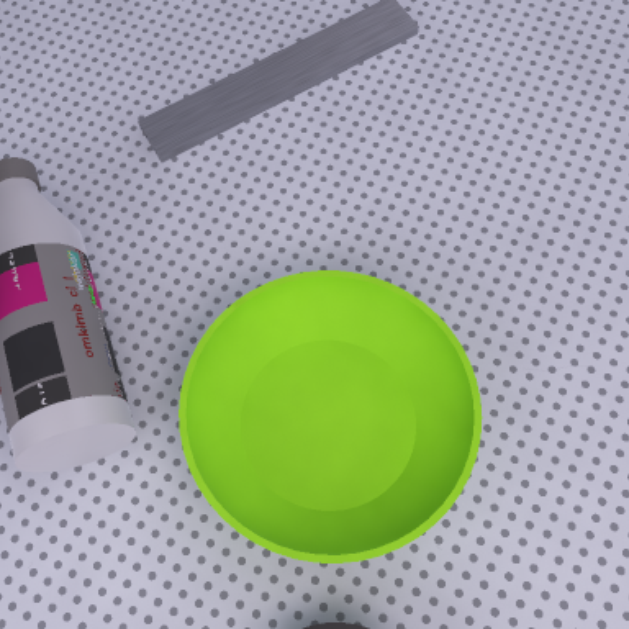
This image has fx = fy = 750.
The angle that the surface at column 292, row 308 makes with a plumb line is 41°.
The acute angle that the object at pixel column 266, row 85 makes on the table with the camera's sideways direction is 31°.
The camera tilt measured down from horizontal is 67°.
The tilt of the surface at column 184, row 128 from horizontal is 0°.
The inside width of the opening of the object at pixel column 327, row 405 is 14.1 centimetres.
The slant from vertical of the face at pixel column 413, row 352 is 46°.
